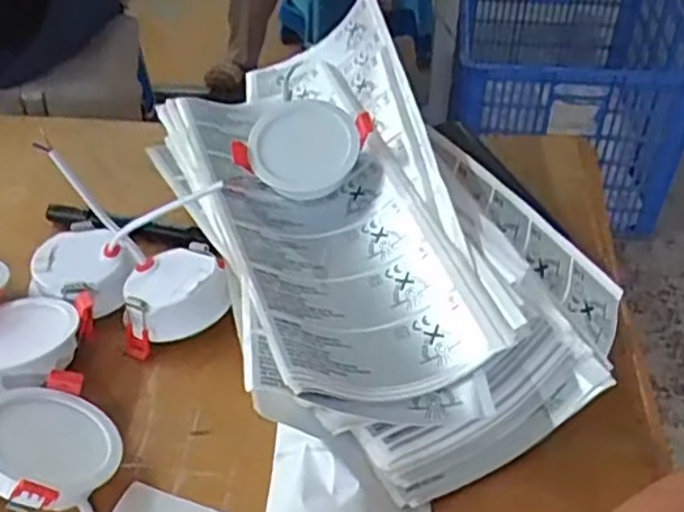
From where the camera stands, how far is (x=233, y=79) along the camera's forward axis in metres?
2.016

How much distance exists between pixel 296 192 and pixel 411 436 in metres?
0.183

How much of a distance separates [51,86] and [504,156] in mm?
903

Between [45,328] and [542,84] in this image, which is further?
[542,84]

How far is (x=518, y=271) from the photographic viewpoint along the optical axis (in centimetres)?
43.4

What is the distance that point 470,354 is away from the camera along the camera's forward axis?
15.55 inches

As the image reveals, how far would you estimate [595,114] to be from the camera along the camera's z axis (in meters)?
1.625

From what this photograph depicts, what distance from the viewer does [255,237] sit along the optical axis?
45.4cm

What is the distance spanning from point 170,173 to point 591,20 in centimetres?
194.2

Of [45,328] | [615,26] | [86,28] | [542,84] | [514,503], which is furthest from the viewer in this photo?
[615,26]

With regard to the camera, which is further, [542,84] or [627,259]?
[627,259]

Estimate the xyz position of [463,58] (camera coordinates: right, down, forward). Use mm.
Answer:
(271, -442, 1715)

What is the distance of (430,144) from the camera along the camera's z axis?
0.512 metres

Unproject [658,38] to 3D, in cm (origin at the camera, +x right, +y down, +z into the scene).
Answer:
(81.1, -55.9, 200.0)

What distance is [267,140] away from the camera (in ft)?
1.624

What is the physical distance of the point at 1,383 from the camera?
0.414 meters

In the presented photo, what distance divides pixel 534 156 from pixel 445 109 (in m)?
1.342

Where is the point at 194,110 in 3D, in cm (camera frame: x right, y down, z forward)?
(-11.1, -11.0, 56.6)

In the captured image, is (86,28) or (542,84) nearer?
(86,28)

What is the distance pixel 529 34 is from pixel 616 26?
24.3cm

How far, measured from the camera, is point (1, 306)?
46.1cm

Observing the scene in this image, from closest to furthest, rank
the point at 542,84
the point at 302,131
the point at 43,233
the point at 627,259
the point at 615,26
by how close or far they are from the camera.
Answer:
1. the point at 302,131
2. the point at 43,233
3. the point at 542,84
4. the point at 627,259
5. the point at 615,26

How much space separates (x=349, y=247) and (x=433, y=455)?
0.139 m
